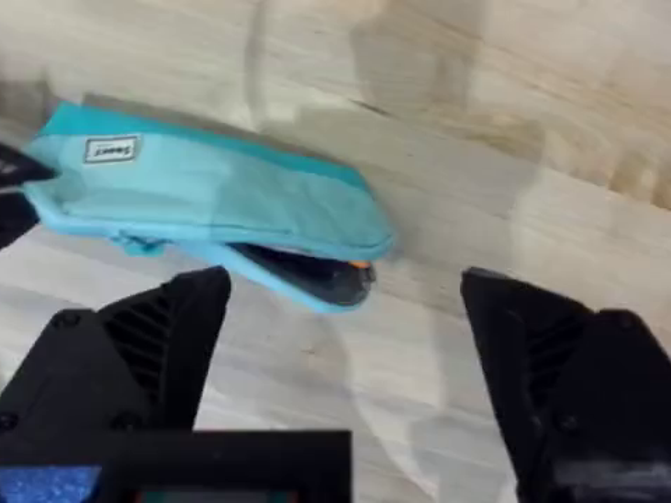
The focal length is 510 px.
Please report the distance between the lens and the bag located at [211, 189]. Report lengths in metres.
About 0.286 m
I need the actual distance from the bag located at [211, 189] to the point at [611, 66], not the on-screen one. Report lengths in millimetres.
About 264 mm
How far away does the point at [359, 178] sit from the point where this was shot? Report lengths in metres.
About 0.353 m
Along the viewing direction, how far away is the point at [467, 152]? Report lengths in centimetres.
About 35.4 cm
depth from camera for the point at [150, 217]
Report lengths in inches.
About 10.8 in
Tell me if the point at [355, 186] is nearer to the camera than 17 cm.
No
